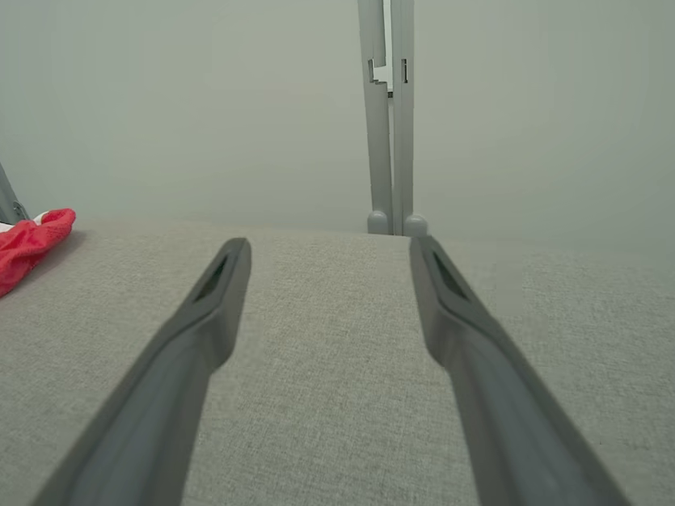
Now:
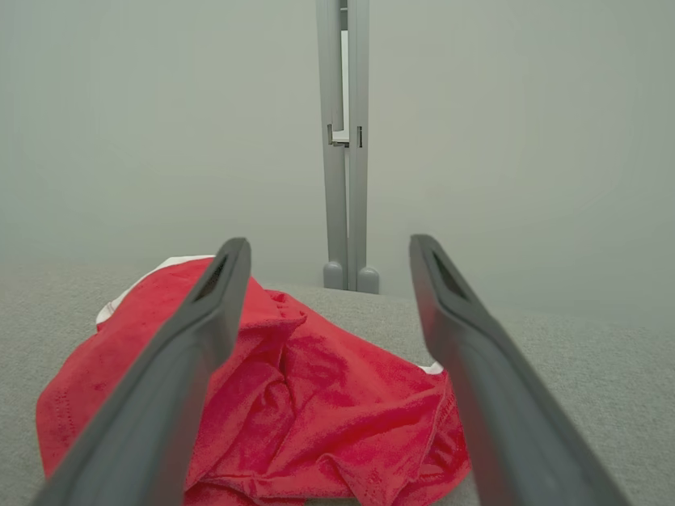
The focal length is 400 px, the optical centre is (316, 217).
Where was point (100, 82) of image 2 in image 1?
[126, 33]
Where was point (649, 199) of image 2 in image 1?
out of view
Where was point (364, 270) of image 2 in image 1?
[410, 218]
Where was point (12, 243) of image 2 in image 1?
[57, 207]
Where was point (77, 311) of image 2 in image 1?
[123, 263]
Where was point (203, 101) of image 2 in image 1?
[233, 45]
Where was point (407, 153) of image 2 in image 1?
[459, 87]
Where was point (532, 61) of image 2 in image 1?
out of view
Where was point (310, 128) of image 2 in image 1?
[349, 66]
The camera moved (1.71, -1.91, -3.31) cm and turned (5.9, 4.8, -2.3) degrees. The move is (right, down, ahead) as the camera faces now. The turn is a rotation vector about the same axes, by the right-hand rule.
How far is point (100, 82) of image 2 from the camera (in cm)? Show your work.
In image 1: (126, 33)
Lens distortion: small
Corrected for the turn = (126, 33) rotated by (-5.9, -4.8, 2.3) degrees = (99, 66)
Disparity in y = 66 - 82 = -16 px
Pixels from centre = 66 - 217 = -151 px
Depth = (focal length · move down - pixels from centre · move ahead) / disparity = (400 · (-1.91) - (-151) · (-3.31)) / (-16) = (-764 - 499.81) / (-16) = -1263.81 / (-16) = 79.0 cm
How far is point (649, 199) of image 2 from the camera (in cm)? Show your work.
In image 1: out of view, so can't triangulate
Depth by eye ≈ 58.6 cm
